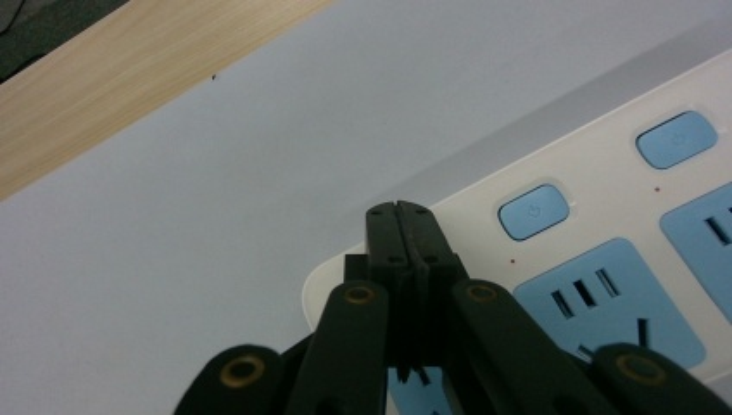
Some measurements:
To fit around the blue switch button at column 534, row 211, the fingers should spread 0.011 meters.
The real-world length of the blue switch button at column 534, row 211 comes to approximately 0.018 meters.
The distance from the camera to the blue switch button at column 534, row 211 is 0.105 meters.
